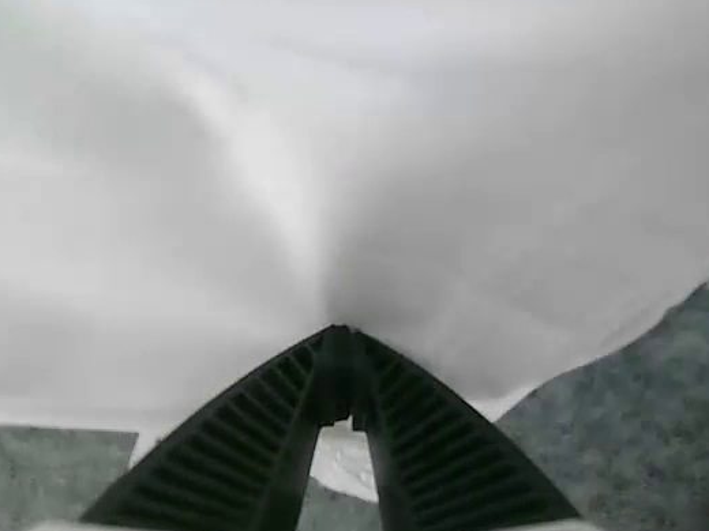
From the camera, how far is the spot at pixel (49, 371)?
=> 0.155 metres
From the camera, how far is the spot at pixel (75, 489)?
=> 0.189 metres
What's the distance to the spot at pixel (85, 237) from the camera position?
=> 0.132 metres
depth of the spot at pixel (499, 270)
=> 0.124 metres
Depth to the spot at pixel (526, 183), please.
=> 0.111 metres
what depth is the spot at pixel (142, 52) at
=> 0.105 metres
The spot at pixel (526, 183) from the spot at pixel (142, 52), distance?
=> 0.071 metres
